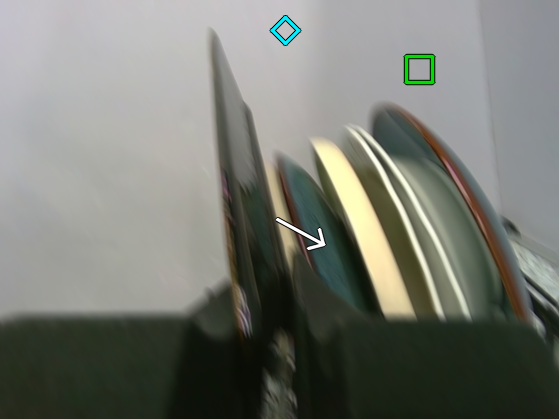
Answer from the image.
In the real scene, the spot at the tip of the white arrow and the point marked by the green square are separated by 16 inches, point to point.
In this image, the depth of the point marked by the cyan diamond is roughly 17 inches.
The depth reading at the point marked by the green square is 19 inches.
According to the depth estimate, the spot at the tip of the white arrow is 7 inches from the camera.
